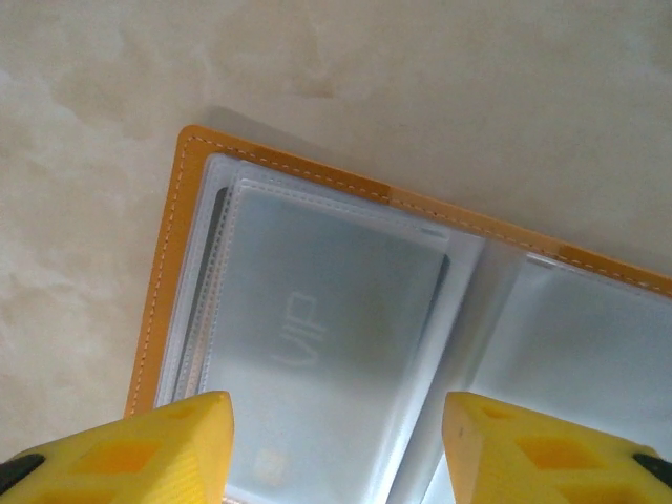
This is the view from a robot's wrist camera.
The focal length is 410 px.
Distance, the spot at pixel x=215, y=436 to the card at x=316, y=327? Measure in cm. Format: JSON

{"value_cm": 3.7}

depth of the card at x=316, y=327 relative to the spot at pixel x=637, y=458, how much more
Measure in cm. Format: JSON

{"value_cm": 4.6}

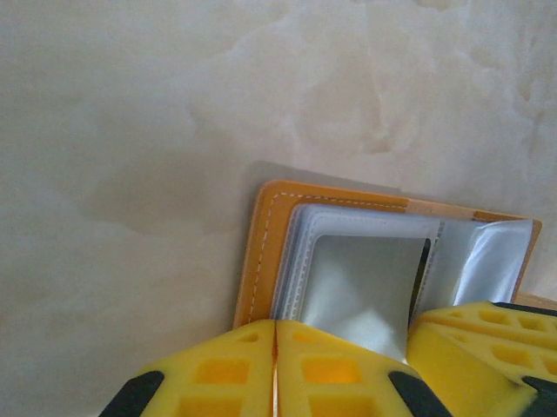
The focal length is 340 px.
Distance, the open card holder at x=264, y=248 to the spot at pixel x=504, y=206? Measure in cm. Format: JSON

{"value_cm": 13.2}

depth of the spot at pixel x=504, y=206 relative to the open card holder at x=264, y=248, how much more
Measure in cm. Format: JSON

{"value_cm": 7.0}

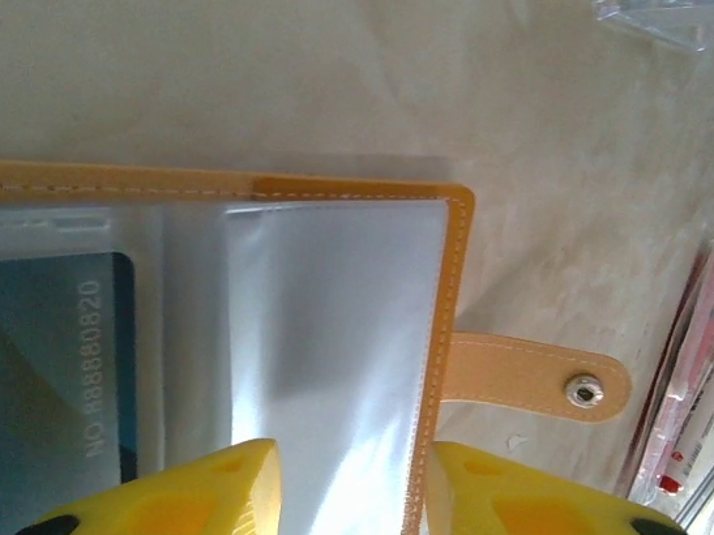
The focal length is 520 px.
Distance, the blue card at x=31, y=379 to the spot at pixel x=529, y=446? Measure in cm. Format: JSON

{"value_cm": 18.4}

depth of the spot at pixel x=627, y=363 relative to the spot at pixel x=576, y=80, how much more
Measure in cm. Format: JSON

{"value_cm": 9.9}

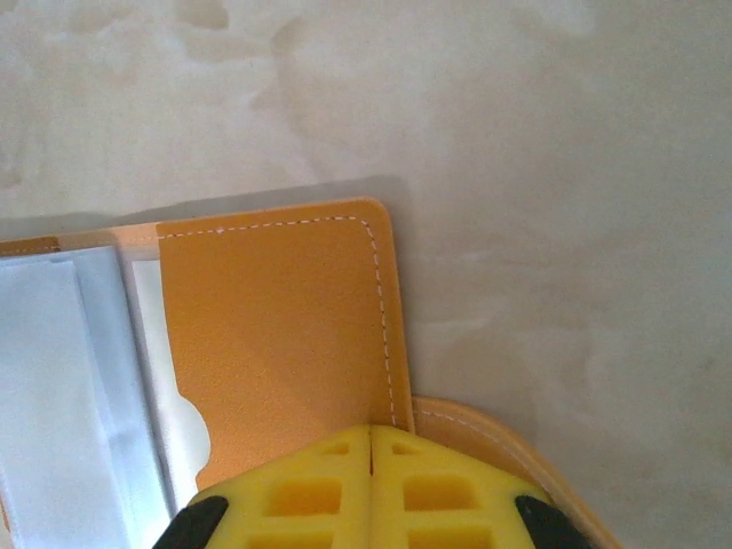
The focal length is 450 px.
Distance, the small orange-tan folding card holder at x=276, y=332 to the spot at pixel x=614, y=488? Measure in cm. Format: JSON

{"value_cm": 7.1}

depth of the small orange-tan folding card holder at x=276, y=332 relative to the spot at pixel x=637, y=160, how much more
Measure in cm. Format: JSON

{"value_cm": 2.8}

